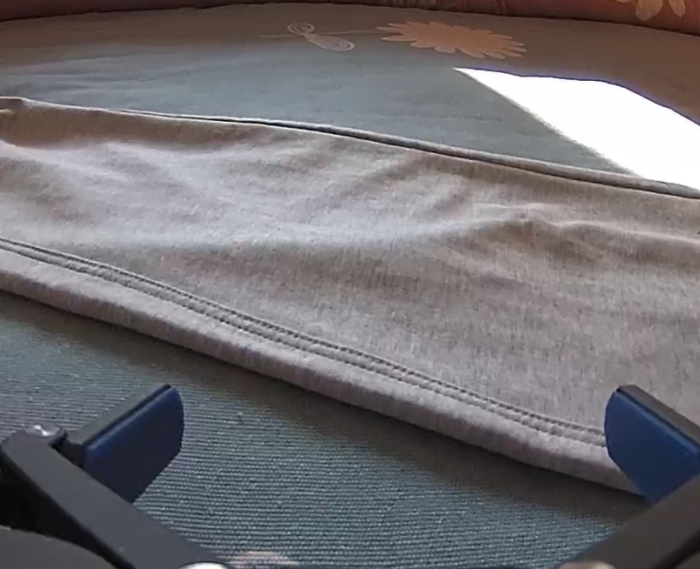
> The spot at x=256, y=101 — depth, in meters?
0.434 meters
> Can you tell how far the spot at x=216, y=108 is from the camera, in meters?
0.423 meters
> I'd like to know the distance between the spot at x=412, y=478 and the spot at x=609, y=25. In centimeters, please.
80.1 centimeters
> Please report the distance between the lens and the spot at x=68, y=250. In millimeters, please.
255 millimeters
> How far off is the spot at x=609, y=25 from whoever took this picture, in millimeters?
783 millimeters
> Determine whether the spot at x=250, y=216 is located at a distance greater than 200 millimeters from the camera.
yep
